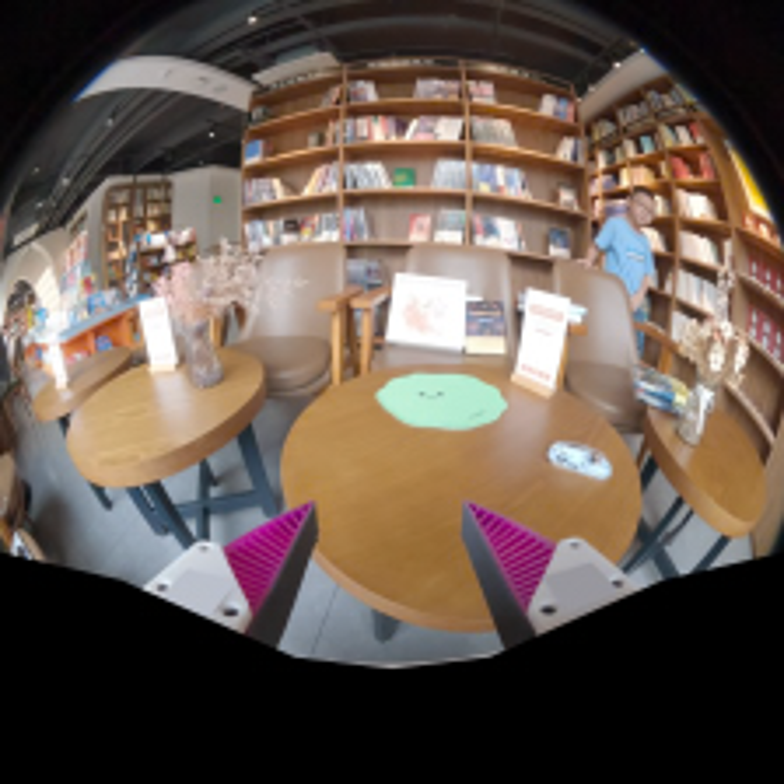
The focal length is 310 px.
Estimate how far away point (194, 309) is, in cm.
52.3
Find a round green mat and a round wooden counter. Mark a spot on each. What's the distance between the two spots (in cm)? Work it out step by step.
Round green mat: at (442, 400), depth ≈ 59.2 cm
Round wooden counter: at (421, 509), depth ≈ 35.5 cm
Offset in the image plane ≈ 14.0 cm
Depth offset = 59.2 − 35.5 = 23.7 cm
Distance = √(offset in the image plane² + depth offset²) = √(14.0² + 23.7²) = 27.5 cm
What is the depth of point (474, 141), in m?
1.478
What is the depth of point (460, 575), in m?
0.269
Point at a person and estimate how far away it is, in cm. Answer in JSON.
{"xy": [628, 253], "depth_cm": 119.5}
